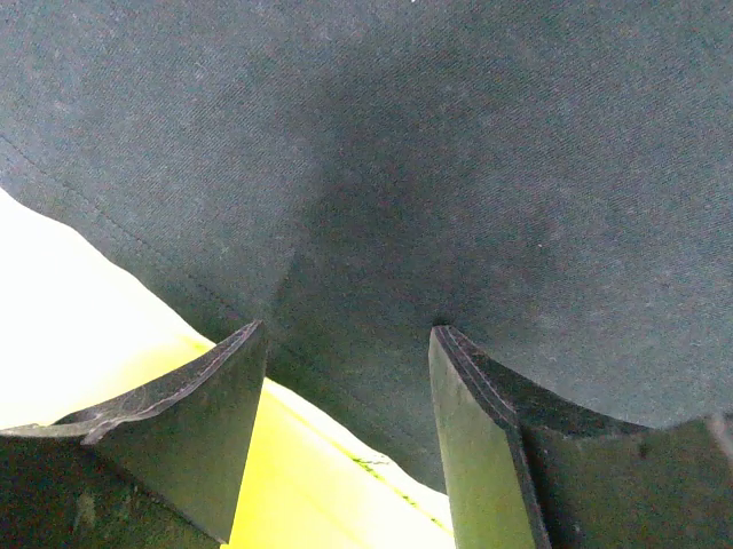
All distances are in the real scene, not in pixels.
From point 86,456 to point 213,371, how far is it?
0.050 meters

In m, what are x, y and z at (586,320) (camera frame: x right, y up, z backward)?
(0.065, -0.012, -0.133)

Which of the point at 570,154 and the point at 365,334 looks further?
the point at 365,334

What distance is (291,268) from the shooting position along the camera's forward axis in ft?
0.489

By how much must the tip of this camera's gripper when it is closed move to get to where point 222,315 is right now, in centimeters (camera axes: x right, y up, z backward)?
(-4.9, 0.5, -2.1)

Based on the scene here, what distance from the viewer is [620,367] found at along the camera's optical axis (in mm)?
141

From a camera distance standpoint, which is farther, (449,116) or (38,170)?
(38,170)

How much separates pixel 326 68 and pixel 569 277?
0.282ft

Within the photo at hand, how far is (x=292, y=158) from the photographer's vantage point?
12.6cm

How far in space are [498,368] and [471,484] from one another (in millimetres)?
26

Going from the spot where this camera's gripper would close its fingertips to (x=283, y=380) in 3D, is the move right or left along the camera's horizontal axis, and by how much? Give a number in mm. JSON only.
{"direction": "left", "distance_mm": 28}

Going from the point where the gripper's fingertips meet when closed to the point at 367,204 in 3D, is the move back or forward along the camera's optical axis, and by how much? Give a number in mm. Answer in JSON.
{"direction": "back", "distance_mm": 21}

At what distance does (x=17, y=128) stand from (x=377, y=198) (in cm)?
11.9

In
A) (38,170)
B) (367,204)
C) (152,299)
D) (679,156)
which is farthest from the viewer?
(152,299)

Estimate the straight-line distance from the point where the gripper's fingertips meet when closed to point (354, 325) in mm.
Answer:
6

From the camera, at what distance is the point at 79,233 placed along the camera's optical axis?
0.165 metres

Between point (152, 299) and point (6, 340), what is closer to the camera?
point (152, 299)

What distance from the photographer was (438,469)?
193 millimetres

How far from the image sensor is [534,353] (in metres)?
0.145

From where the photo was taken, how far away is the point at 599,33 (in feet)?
0.302

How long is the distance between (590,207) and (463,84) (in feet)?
0.147

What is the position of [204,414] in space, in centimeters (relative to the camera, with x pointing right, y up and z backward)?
(-3.2, -2.6, -8.6)

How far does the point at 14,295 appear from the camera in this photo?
0.197 m

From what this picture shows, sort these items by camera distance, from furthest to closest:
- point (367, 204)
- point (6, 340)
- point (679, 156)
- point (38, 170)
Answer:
1. point (6, 340)
2. point (38, 170)
3. point (367, 204)
4. point (679, 156)

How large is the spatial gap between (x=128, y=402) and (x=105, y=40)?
0.098m

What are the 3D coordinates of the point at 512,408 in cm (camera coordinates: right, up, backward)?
(2.5, -2.3, -7.9)

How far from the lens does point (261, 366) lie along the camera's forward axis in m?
0.136
